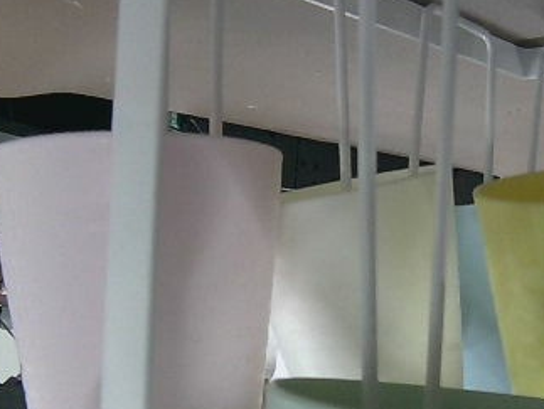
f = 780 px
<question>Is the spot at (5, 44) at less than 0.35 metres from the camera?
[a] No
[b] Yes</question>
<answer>a</answer>
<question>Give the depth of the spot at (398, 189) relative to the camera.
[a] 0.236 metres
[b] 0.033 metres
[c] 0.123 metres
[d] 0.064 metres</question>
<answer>a</answer>
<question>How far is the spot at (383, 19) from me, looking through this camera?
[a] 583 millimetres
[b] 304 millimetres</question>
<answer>b</answer>
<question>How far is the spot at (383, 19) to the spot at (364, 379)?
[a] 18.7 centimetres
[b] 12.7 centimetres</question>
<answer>a</answer>
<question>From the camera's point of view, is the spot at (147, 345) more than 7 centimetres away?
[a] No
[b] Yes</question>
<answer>b</answer>
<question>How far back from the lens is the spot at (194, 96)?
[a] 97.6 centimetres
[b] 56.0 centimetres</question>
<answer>b</answer>
